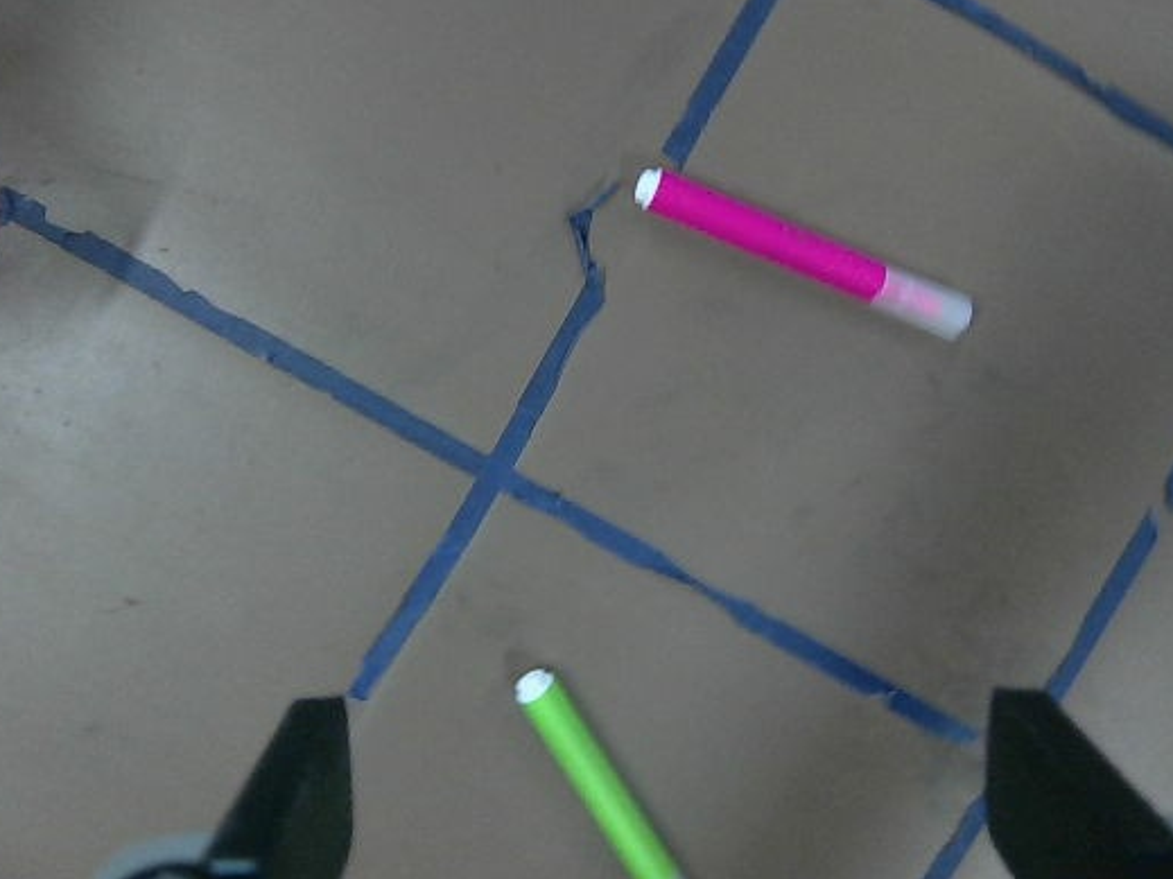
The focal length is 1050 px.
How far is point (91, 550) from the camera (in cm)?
37.5
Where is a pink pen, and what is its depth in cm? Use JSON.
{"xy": [801, 254], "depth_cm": 37.7}
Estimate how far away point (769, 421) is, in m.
0.388
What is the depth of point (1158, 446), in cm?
39.8
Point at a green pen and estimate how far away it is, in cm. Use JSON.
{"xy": [593, 780], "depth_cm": 38.8}
